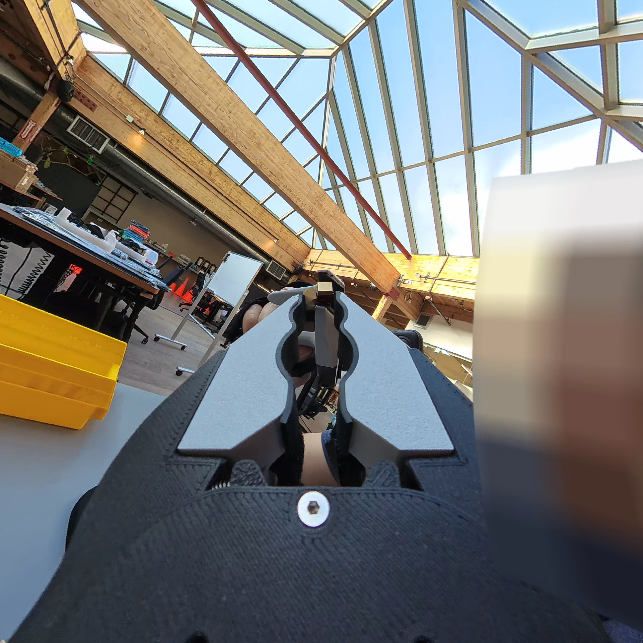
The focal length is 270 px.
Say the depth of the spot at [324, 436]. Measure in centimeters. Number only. 43.6
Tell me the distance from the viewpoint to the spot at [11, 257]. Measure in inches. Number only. 115.6
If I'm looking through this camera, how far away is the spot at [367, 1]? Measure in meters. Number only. 4.261
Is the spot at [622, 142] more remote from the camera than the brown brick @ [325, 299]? Yes
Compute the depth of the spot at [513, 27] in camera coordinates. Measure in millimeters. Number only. 3391
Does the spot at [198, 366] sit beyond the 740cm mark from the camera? No
